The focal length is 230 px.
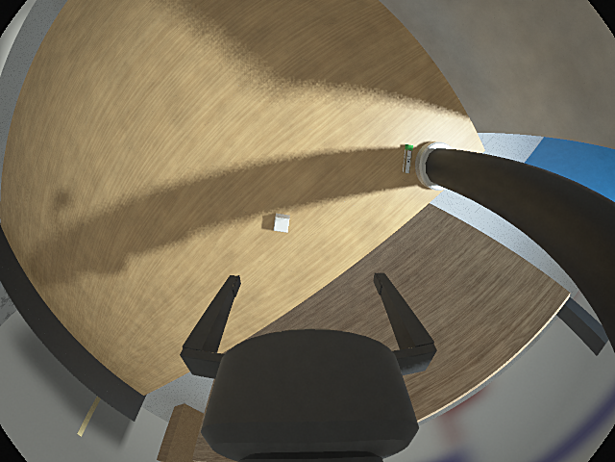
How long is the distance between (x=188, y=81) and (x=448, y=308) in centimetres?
82.3

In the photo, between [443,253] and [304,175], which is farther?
[443,253]

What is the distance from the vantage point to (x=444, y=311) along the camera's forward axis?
54.6 centimetres

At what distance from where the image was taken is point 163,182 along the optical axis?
0.359 metres

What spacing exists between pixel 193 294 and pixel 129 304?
9.66 inches

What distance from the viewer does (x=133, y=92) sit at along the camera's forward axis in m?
0.289

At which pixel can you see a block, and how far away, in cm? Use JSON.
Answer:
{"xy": [282, 222], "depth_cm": 37.0}

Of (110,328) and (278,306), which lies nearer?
(278,306)

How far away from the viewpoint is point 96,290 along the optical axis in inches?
17.70

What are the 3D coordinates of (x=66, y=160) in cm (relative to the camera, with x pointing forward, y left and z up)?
(31.5, 60.8, 17.8)

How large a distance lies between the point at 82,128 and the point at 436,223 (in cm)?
122.0

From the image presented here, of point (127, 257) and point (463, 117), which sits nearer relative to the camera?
point (463, 117)

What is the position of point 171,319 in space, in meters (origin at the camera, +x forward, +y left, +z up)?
(0.477, 0.349, -0.226)

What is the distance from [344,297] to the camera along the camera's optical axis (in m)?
0.949

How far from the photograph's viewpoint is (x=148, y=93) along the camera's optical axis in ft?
0.967

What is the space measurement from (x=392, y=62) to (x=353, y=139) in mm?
166

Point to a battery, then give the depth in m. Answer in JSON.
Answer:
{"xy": [407, 159], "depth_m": 0.347}

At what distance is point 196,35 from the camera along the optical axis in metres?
0.262

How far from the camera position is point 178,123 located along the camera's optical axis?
32.3 cm
